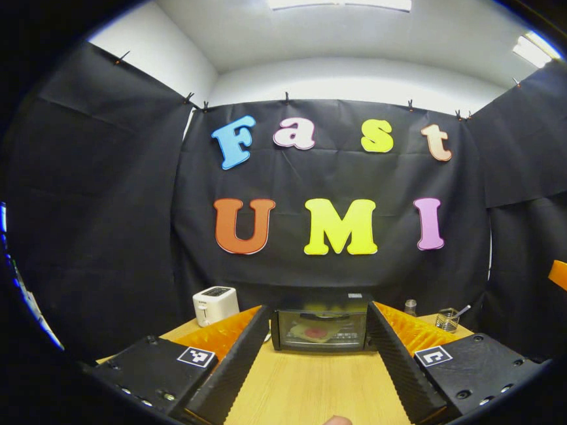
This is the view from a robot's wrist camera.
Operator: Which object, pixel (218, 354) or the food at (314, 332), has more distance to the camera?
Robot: I think the food at (314, 332).
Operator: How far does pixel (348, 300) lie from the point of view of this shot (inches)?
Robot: Somewhere near 23.6 in.
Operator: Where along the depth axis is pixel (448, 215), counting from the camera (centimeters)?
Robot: About 80.8 cm from the camera.
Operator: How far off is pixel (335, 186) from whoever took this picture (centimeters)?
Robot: 97.1 cm.
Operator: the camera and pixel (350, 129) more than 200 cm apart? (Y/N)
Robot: N.
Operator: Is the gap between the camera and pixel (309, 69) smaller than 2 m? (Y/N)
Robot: Y.
